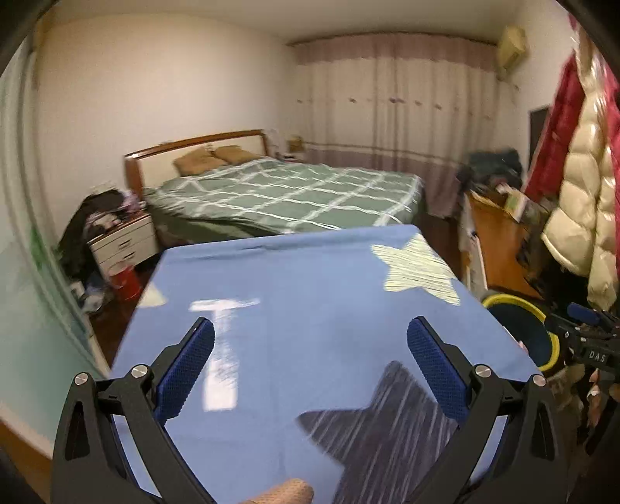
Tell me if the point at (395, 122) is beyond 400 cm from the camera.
No.

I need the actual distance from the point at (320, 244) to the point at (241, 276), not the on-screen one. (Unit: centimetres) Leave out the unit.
19.1

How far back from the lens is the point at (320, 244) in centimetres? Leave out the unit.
53.4

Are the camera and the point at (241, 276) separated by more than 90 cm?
No.

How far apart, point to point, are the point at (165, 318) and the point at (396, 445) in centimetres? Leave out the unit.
38.3

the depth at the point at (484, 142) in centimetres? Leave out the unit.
208.5

